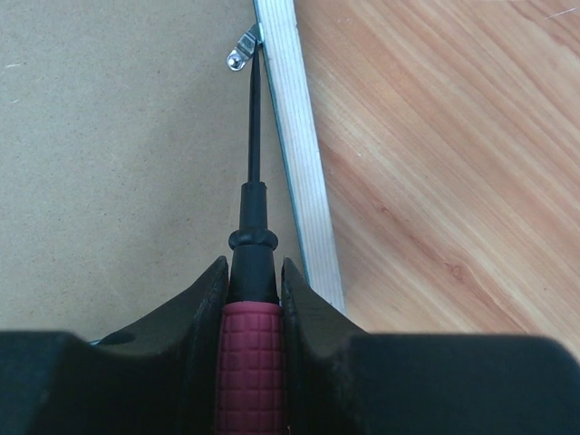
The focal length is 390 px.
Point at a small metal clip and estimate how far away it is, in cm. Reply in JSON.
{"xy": [244, 50], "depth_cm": 17.3}
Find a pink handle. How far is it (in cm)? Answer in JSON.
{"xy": [251, 357], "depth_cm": 10.7}
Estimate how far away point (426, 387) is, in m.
0.031
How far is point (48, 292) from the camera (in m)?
0.181
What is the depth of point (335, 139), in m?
0.190
